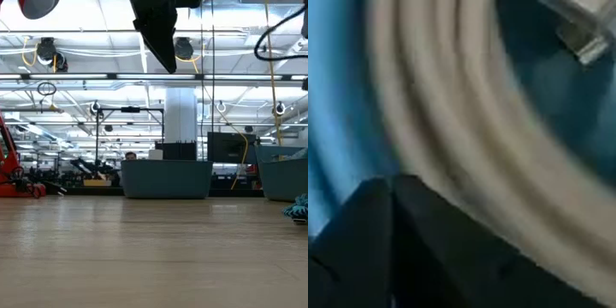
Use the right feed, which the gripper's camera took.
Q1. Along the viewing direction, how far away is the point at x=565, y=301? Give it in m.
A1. Seen from the camera, the point at x=565, y=301 lies at a depth of 0.068 m.

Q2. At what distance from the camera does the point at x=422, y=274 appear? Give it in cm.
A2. Along the camera's viewing axis, the point at x=422, y=274 is 8.2 cm out.

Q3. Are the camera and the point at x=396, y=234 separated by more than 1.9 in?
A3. Yes.

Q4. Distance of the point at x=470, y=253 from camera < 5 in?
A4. Yes.

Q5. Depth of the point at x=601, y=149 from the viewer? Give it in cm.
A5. From the viewpoint of this photo, the point at x=601, y=149 is 20.9 cm away.

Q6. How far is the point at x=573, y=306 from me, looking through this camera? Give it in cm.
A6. Looking through the camera, the point at x=573, y=306 is about 6.7 cm away.

